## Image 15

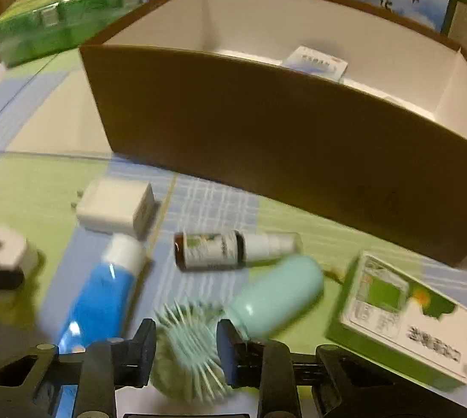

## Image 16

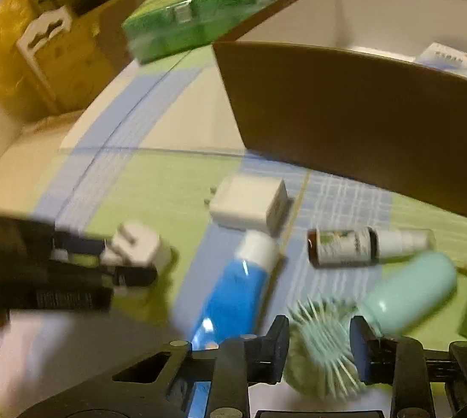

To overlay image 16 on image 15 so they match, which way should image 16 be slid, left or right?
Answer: left
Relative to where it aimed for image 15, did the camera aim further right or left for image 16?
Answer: left
